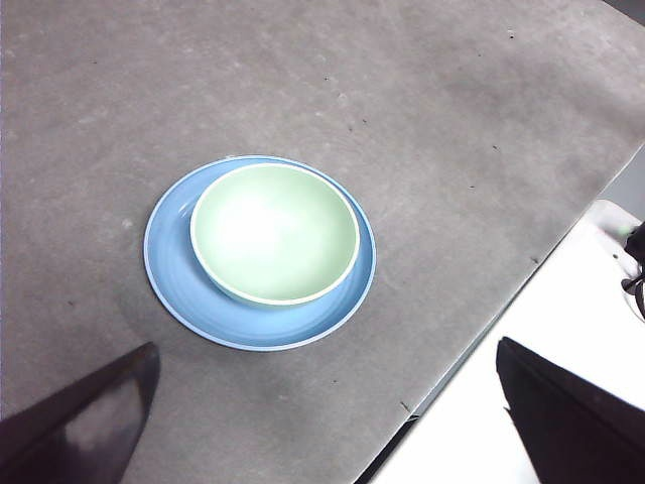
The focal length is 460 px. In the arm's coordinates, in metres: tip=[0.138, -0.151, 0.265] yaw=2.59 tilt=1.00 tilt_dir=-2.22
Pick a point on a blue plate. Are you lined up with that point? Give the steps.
Blue plate: at (232, 323)
Going straight down, the gripper lands: below the image
Error right in the image ≈ -0.049 m
Error up in the image ≈ 0.123 m
Image right, in the arm's axes = (cos(yaw), sin(yaw)) = (cos(2.59), sin(2.59)) = (-0.852, 0.524)
Image up, in the arm's axes = (-sin(yaw), cos(yaw)) = (-0.524, -0.852)
Move = error right × image right + error up × image up = -0.049 × (-0.852, 0.524) + 0.123 × (-0.524, -0.852) = (-0.023, -0.130) m
Goal = tip + move = (0.138, -0.151) + (-0.023, -0.130) = (0.115, -0.281) m
Distance to move = √((-0.023)² + (-0.130)²) = 0.132 m
Lined up (within 0.02 m)? 0.132 ≥ 0.02, so no
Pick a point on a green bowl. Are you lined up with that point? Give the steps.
Green bowl: at (276, 239)
Going straight down, the gripper lands: below the image
Error right in the image ≈ -0.018 m
Error up in the image ≈ 0.210 m
Image right, in the arm's axes = (cos(yaw), sin(yaw)) = (cos(2.59), sin(2.59)) = (-0.852, 0.524)
Image up, in the arm's axes = (-sin(yaw), cos(yaw)) = (-0.524, -0.852)
Move = error right × image right + error up × image up = -0.018 × (-0.852, 0.524) + 0.210 × (-0.524, -0.852) = (-0.095, -0.188) m
Goal = tip + move = (0.138, -0.151) + (-0.095, -0.188) = (0.043, -0.339) m
Distance to move = √((-0.095)² + (-0.188)²) = 0.211 m
Lined up (within 0.02 m)? 0.211 ≥ 0.02, so no
